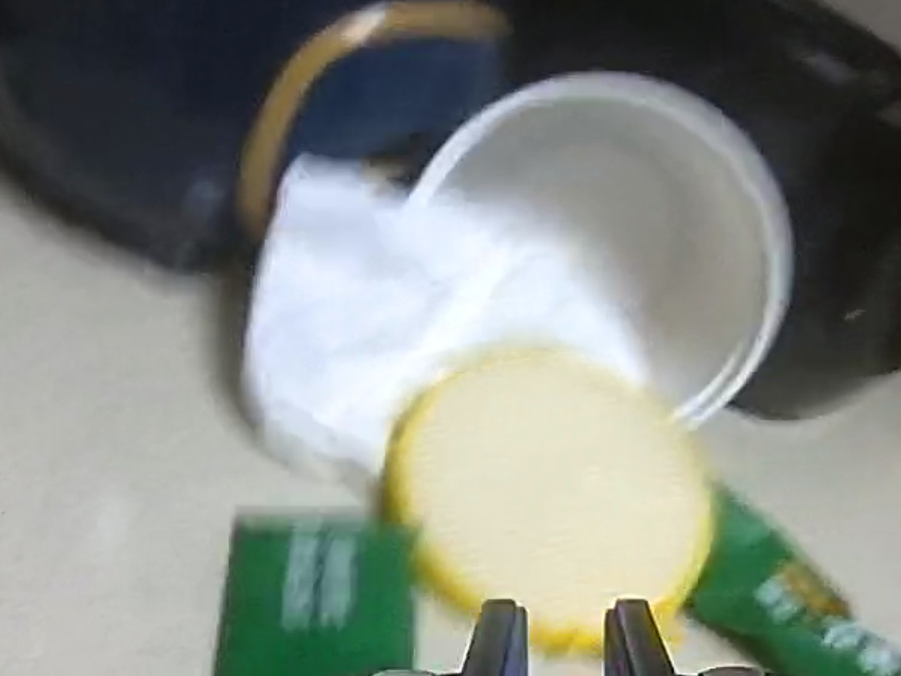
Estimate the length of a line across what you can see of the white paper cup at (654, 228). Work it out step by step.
Actual size ≈ 13.6 cm
Opposite edges: (500, 101), (777, 329)
Size in the image = √((777 - 500)² + (329 - 101)²) = 359 px
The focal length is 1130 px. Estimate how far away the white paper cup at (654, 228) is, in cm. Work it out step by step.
Distance = focal length × actual size / size in the image = 1130 × 13.6 / 359 = 42.8 cm
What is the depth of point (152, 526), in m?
0.33
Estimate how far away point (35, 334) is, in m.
0.37
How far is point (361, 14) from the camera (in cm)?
36.9
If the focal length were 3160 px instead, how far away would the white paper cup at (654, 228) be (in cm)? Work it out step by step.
Distance = focal length × actual size / size in the image = 3160 × 13.6 / 359 = 119.7 cm
